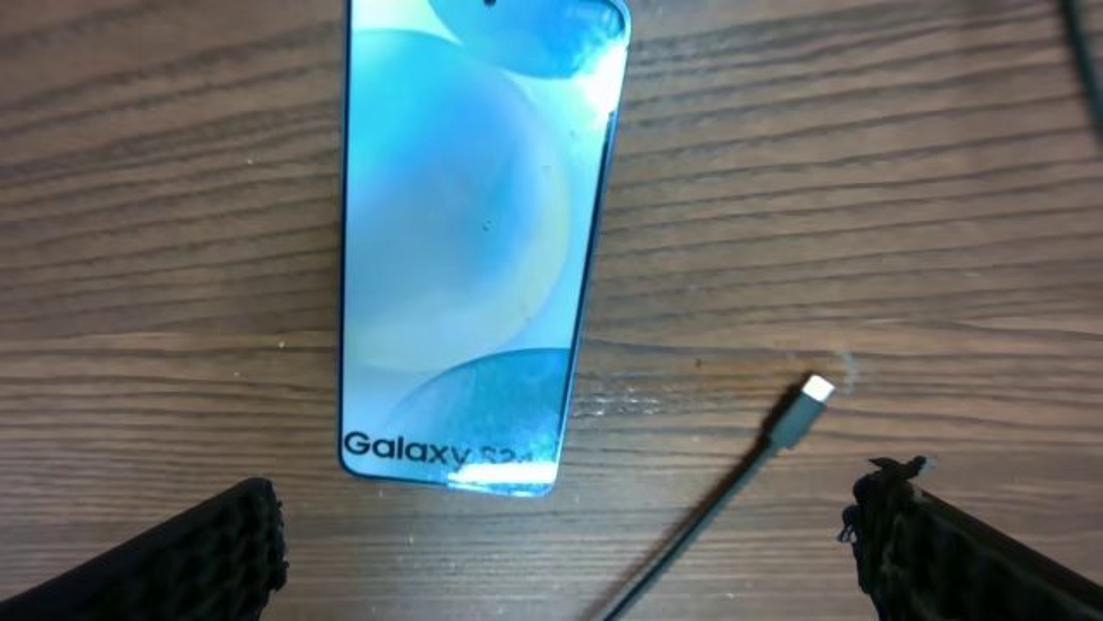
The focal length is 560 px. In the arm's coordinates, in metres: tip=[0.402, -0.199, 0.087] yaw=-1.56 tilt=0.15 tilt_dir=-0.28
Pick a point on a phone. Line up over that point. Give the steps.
Phone: at (485, 78)
Going straight down, the gripper lands at: (538, 335)
Gap right in the picture ≈ -0.015 m
Gap up in the picture ≈ 0.075 m
Picture right, in the arm's axes = (cos(yaw), sin(yaw)) = (cos(-1.56), sin(-1.56)) = (0.011, -1.000)
Picture up, in the arm's axes = (-sin(yaw), cos(yaw)) = (1.000, 0.011)
Move = gap right × picture right + gap up × picture up = -0.015 × (0.011, -1.000) + 0.075 × (1.000, 0.011) = (0.075, 0.016) m
Goal = tip + move = (0.402, -0.199) + (0.075, 0.016) = (0.477, -0.183) m
Length of the move = √(0.075² + 0.016²) = 0.077 m
Lined up before moving (within 0.02 m)? 0.077 ≥ 0.02, so no
